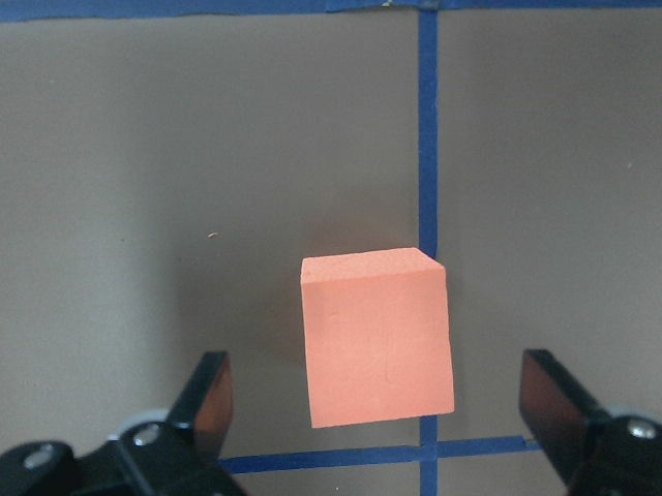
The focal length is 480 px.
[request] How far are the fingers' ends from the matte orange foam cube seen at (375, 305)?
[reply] About 3.9cm.
